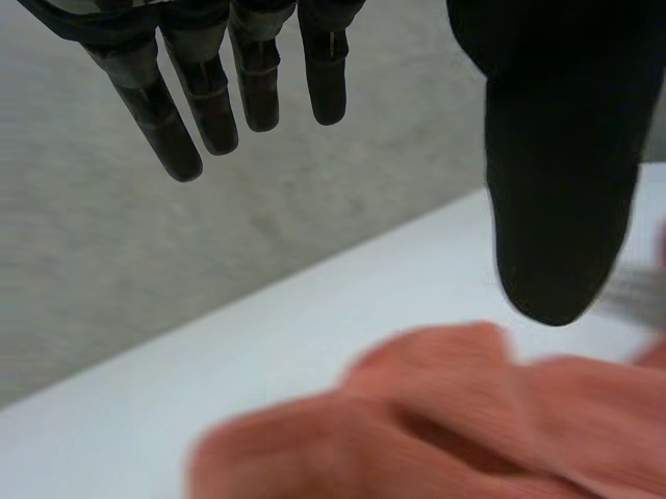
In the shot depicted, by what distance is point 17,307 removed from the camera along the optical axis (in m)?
0.566

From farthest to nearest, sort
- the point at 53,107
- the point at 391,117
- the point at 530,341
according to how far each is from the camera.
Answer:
the point at 391,117
the point at 53,107
the point at 530,341

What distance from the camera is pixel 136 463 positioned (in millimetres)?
363

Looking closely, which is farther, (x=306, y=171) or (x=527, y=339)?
(x=306, y=171)

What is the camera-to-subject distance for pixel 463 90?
859 mm

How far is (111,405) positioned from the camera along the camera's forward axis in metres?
0.479

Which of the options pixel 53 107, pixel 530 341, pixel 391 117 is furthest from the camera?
pixel 391 117

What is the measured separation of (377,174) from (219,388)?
0.507 metres

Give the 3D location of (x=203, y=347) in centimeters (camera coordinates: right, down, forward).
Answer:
(-17.8, 13.0, 55.6)

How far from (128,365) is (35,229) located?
0.230 metres

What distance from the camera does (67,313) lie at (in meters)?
0.594

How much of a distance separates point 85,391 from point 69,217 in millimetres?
244

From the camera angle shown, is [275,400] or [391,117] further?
[391,117]

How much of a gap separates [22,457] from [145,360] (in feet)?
0.573

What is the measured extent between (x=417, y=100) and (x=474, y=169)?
20.6 cm

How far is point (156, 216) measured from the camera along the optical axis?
24.81 inches

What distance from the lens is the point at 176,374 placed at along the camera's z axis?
502mm

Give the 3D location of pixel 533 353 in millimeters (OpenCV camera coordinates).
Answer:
(165, 84, 337)

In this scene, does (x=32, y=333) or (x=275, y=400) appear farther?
(x=32, y=333)

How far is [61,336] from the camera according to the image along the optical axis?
1.951 ft

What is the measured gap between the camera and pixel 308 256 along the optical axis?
75.1 cm

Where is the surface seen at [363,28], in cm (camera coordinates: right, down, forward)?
(5.4, -41.0, 74.1)

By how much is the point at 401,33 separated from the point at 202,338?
658 millimetres
